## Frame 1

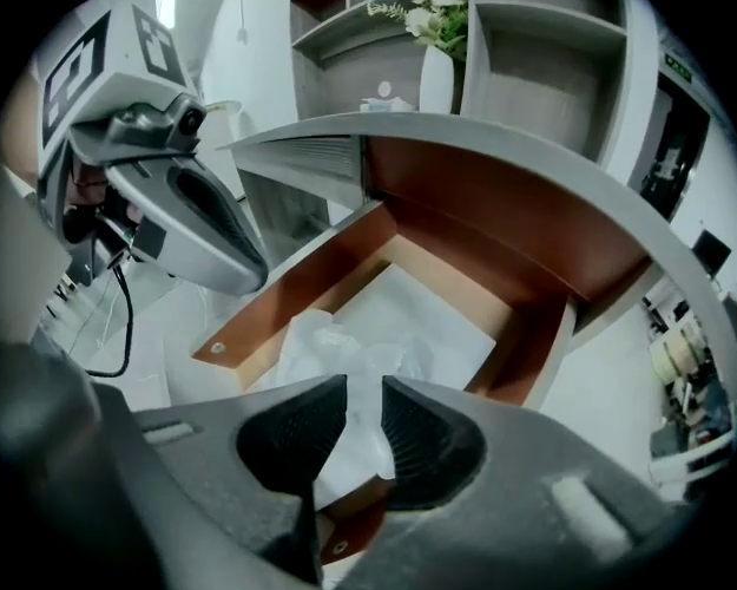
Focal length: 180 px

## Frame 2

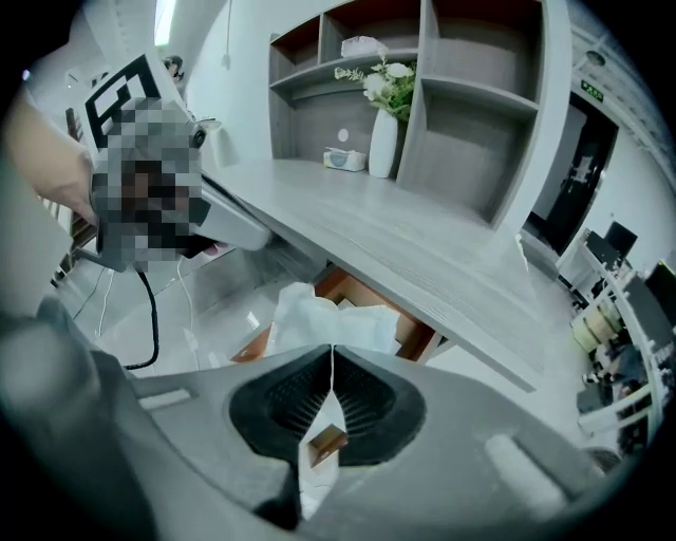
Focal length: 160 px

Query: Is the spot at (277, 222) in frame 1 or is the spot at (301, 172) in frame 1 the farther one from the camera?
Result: spot at (277, 222) in frame 1
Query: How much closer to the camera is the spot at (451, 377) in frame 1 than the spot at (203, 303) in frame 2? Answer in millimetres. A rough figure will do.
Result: 678
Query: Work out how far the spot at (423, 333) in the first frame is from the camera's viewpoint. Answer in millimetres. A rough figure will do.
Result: 136
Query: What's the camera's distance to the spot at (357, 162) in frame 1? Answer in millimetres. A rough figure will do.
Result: 130
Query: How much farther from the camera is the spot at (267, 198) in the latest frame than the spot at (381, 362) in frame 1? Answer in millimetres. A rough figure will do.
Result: 137
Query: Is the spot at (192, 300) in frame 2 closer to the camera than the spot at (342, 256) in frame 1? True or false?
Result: False
